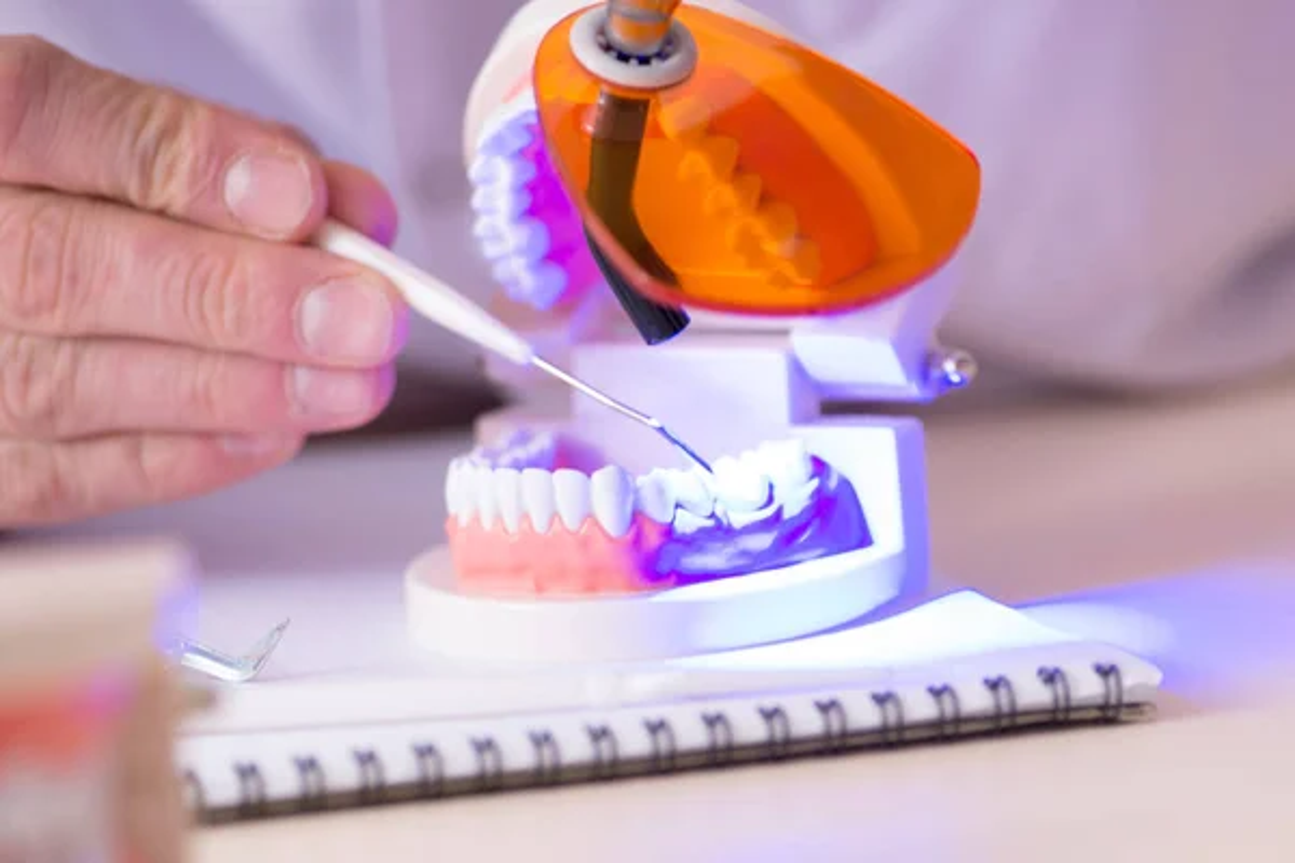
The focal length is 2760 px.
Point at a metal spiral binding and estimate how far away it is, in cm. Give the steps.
Position in the image: (665, 741)
Edges: (186, 799), (1125, 689)
Apparent span = √((1125 - 186)² + (799 - 689)²) = 945 px
Physical span ≈ 13.1 cm
Depth = focal length · physical span / apparent span = 2760 · 13.1 / 945 = 38.3 cm
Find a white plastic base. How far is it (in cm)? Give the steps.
Position in the image: (717, 600)
Edges: (419, 644), (924, 518)
Apparent span = √((924 - 419)² + (644 - 518)²) = 520 px
Physical span ≈ 8.1 cm
Depth = focal length · physical span / apparent span = 2760 · 8.1 / 520 = 43.0 cm
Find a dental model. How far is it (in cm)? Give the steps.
Position in the image: (637, 518)
Edges: (447, 523), (862, 514)
Apparent span = √((862 - 447)² + (523 - 514)²) = 415 px
Physical span ≈ 6.5 cm
Depth = focal length · physical span / apparent span = 2760 · 6.5 / 415 = 43.2 cm
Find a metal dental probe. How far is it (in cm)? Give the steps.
Position in the image: (469, 320)
Edges: (322, 229), (711, 471)
Apparent span = √((711 - 322)² + (471 - 229)²) = 458 px
Physical span ≈ 7.5 cm
Depth = focal length · physical span / apparent span = 2760 · 7.5 / 458 = 45.2 cm
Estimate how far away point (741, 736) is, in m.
0.38
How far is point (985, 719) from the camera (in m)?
0.39
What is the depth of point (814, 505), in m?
0.45
